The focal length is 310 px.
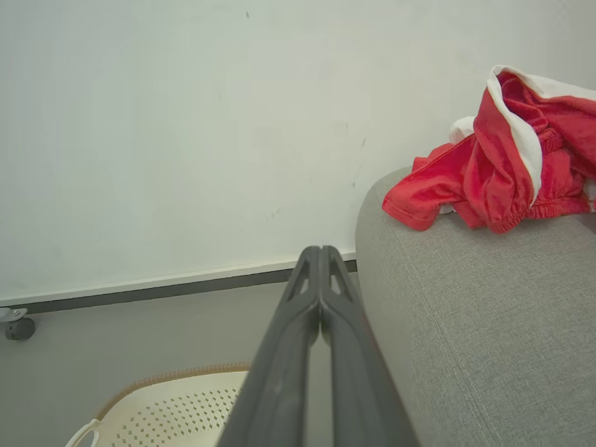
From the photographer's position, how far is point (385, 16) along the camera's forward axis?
0.525 metres

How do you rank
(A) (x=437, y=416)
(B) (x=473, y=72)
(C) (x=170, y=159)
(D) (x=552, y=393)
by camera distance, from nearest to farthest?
(D) (x=552, y=393)
(A) (x=437, y=416)
(B) (x=473, y=72)
(C) (x=170, y=159)

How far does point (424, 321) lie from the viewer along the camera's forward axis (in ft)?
0.883

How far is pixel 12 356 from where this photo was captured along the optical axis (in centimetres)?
77.5

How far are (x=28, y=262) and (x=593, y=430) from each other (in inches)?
43.20

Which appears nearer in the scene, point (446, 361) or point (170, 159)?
point (446, 361)

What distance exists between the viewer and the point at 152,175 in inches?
27.17

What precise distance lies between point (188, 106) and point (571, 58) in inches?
28.84

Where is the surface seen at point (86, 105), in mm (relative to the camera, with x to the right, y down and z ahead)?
(-403, -224, 628)

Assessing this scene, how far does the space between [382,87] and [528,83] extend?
0.333 meters

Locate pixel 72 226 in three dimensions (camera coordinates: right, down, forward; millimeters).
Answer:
(-532, 8, 761)

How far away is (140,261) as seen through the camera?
0.803 m

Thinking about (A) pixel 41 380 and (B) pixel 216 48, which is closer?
(B) pixel 216 48

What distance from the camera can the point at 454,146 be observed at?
0.344 metres

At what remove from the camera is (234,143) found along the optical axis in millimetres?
647

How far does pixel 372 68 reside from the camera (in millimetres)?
564

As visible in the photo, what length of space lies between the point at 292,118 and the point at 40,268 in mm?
765
